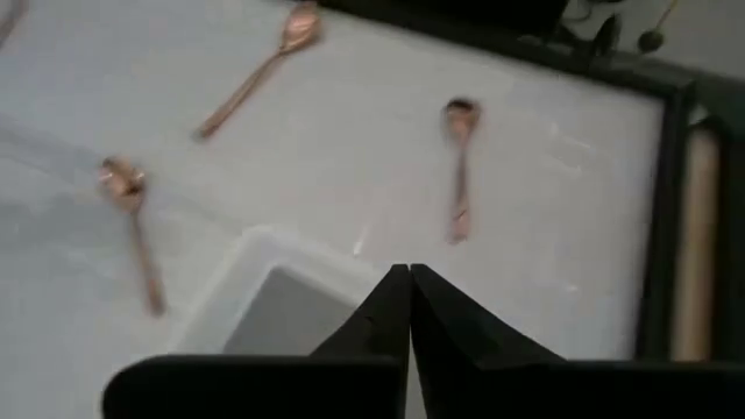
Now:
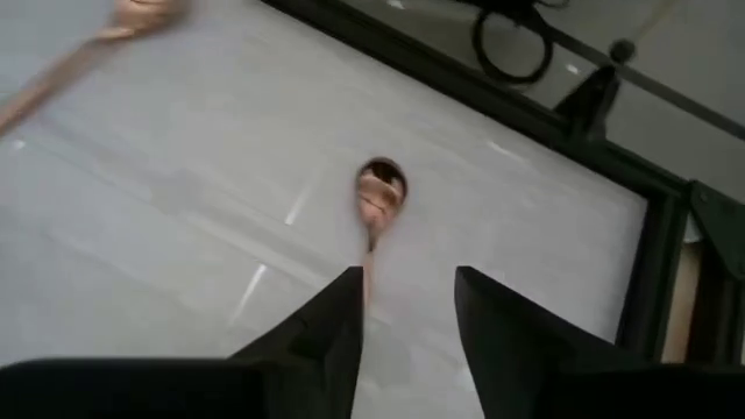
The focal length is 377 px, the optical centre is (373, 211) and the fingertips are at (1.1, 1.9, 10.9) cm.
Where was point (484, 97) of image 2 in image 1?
[520, 51]
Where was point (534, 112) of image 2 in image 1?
[560, 55]
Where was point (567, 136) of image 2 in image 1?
[588, 68]
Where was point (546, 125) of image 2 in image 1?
[570, 62]
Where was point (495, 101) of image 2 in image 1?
[529, 52]
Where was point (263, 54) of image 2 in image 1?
[373, 48]
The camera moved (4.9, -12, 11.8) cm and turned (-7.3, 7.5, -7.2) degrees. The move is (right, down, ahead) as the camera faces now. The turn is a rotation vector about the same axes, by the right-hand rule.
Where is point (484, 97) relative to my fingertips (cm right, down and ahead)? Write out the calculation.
In image 1: (520, 51)
Lens distortion: small
With the camera's turn undone = (520, 51) rotated by (7.3, -7.5, 7.2) degrees = (495, 17)
Parallax in y = 17 - 97 = -80 px
Pixels from centre = 17 - 211 = -194 px
Depth = (focal length · move down - pixels from centre · move ahead) / parallax = (377 · (-12) - (-194) · 11.8) / (-80) = (-4524 - (-2289.2)) / (-80) = -2234.8 / (-80) = 27.9 cm
Right of the camera = (x - centre x) · depth / focal length = (484 - 373) · 27.9 / 377 = 8.2 cm
Down from the camera = (y - centre y) · depth / focal length = (97 - 211) · 27.9 / 377 = -8.4 cm
From the fingertips = (right, down, depth) - fingertips = (8.2, -8.4, 27.9) - (1.1, 1.9, 10.9) = (7.1, -10.3, 17.0) cm
Between the fingers? no
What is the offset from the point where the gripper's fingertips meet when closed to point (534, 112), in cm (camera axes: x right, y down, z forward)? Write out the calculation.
In image 1: (560, 55)
Lens distortion: small
With the camera's turn undone = (560, 55) rotated by (7.3, -7.5, 7.2) degrees = (531, 29)
Parallax in y = 29 - 112 = -83 px
Pixels from centre = 29 - 211 = -182 px
Depth = (focal length · move down - pixels from centre · move ahead) / parallax = (377 · (-12) - (-182) · 11.8) / (-83) = (-4524 - (-2147.6)) / (-83) = -2376.4 / (-83) = 28.6 cm
Right of the camera = (x - centre x) · depth / focal length = (534 - 373) · 28.6 / 377 = 12.2 cm
Down from the camera = (y - centre y) · depth / focal length = (112 - 211) · 28.6 / 377 = -7.5 cm
From the fingertips = (right, down, depth) - fingertips = (12.2, -7.5, 28.6) - (1.1, 1.9, 10.9) = (11.1, -9.4, 17.7) cm
Between the fingers? no
